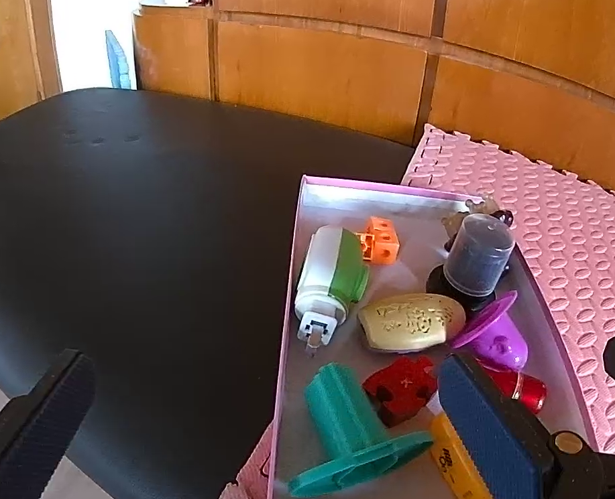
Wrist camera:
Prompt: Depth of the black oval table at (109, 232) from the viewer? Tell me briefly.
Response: 0.381 metres or so.

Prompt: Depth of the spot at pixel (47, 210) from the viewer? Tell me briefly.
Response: 0.407 metres or so.

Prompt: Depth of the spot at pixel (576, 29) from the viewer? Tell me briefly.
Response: 0.415 metres or so.

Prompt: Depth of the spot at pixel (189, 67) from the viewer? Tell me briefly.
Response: 0.714 metres or so.

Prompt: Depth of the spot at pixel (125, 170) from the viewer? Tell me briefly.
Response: 0.487 metres or so.

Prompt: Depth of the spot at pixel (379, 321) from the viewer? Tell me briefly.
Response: 0.246 metres or so.

